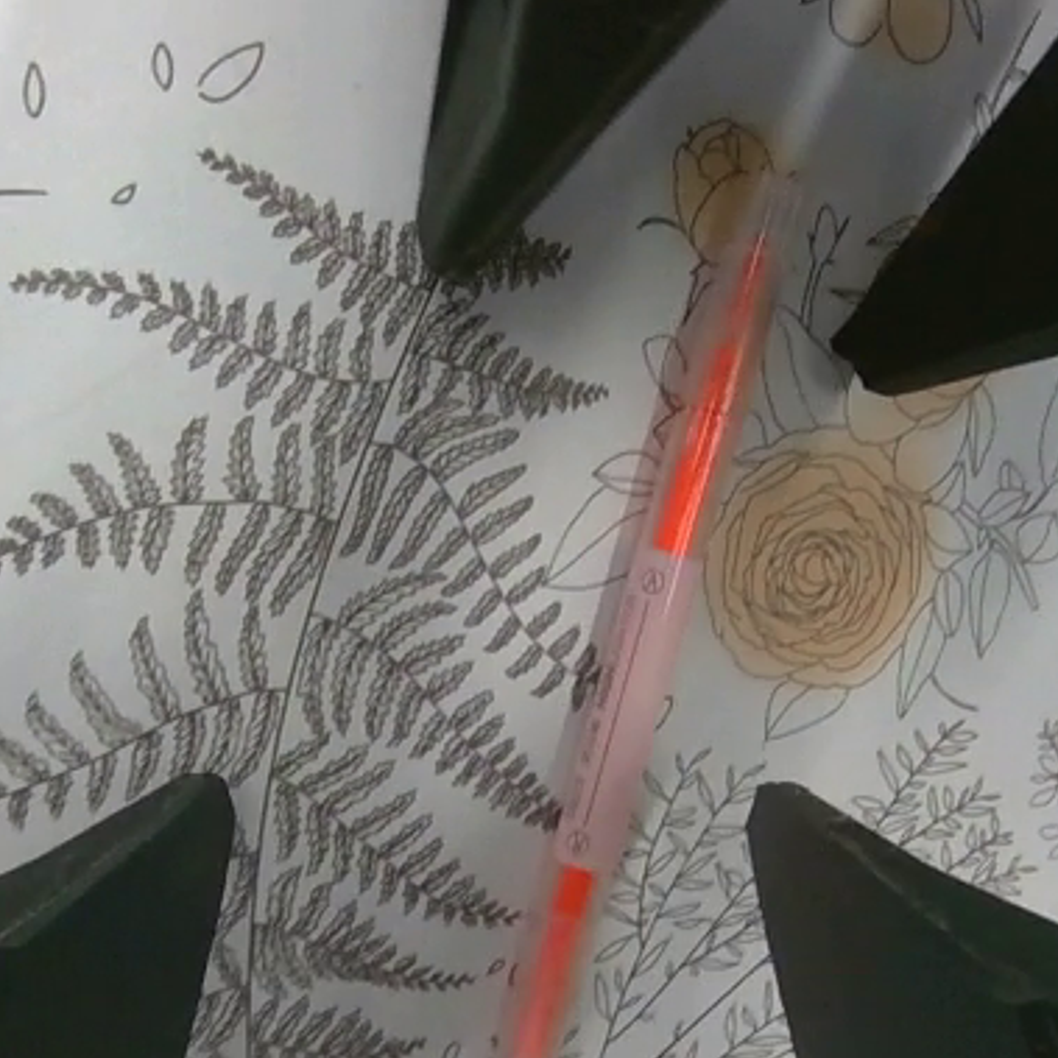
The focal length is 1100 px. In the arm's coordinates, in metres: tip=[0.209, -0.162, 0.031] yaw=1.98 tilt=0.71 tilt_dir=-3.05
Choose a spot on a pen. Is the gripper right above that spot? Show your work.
Pen: at (640, 654)
Going straight down, the gripper lands at: (460, 769)
Gap right in the picture ≈ 0.028 m
Gap up in the picture ≈ 0.016 m
Picture right, in the arm's axes = (cos(yaw), sin(yaw)) = (cos(1.98), sin(1.98)) = (-0.398, 0.917)
Picture up, in the arm's axes = (-sin(yaw), cos(yaw)) = (-0.917, -0.398)
Move = gap right × picture right + gap up × picture up = 0.028 × (-0.398, 0.917) + 0.016 × (-0.917, -0.398) = (-0.026, 0.019) m
New position = tip + move = (0.209, -0.162) + (-0.026, 0.019) = (0.183, -0.143) m
Length of the move = √((-0.026)² + 0.019²) = 0.032 m
Lined up (within 0.02 m)? 0.032 ≥ 0.02, so no
